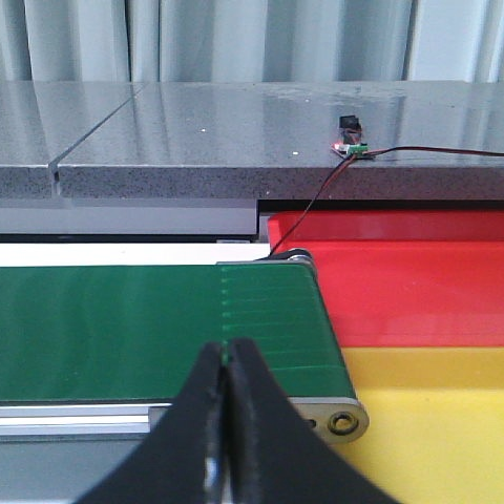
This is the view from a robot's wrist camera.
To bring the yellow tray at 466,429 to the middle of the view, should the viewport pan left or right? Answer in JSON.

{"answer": "right"}

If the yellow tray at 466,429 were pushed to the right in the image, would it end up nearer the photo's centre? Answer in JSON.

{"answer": "no"}

